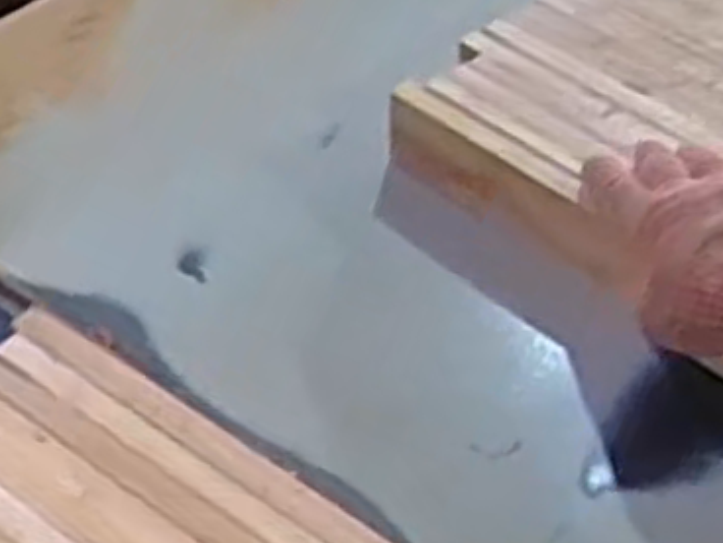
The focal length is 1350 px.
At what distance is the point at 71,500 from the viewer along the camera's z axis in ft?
2.189

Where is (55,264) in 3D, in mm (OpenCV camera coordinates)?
(-199, -5, 883)

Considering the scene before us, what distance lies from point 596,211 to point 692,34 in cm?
20.2

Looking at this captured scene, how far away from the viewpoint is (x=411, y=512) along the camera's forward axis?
712 millimetres

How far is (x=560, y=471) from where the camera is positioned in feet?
2.390

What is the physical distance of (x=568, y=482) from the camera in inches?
28.50

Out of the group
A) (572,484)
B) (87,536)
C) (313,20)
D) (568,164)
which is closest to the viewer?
(87,536)

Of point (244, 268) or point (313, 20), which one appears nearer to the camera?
point (244, 268)

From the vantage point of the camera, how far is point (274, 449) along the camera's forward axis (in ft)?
2.417

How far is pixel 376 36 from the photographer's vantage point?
4.176 ft

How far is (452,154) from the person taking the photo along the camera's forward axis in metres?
0.871

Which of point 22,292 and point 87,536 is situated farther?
point 22,292

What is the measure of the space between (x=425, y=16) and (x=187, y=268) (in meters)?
0.519

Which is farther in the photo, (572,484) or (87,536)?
(572,484)

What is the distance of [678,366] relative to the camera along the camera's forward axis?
762 millimetres

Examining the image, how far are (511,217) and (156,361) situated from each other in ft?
0.781

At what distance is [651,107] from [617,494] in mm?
280

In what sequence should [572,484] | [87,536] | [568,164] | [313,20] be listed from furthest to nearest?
[313,20] > [568,164] > [572,484] > [87,536]

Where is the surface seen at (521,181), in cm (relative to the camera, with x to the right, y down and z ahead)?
(10.0, -5.6, 84.0)

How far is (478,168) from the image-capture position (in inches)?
33.89

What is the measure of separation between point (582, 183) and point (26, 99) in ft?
1.383

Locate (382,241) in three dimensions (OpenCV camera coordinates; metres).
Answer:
(0.013, -0.019, 0.863)

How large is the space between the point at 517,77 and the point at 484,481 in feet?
0.979
